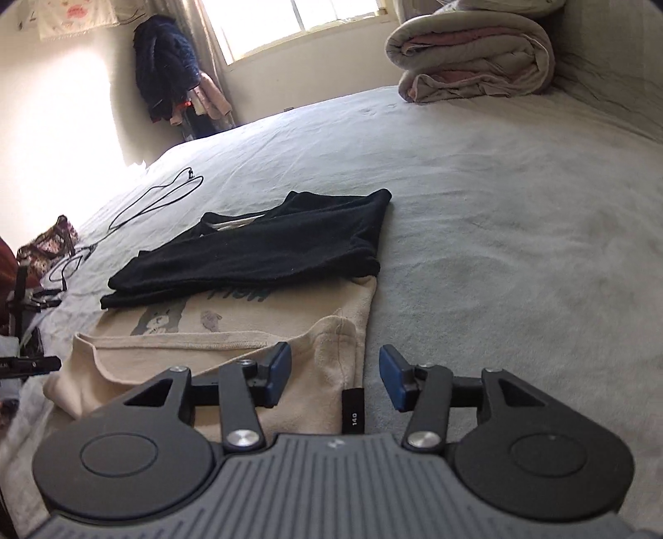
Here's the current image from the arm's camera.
**How far into the scene is pixel (422, 156), counting from the camera? (in centimetres)**
42.3cm

**How far into the scene is the black size tag at (353, 411), counting from the camera? (in centimetres)**
14.4cm

**How far into the scene is pixel (483, 512), counting from the camera? (in centimetres)**
3.5cm

**How far into the scene is pixel (206, 338), counting from the camera? (in centimetres)**
21.6cm

**How far into the scene is pixel (588, 231), counting from the camera? (in centimetres)**
20.9cm

**How far into the scene is pixel (427, 197), counting from the camera? (in centimetres)**
32.6cm

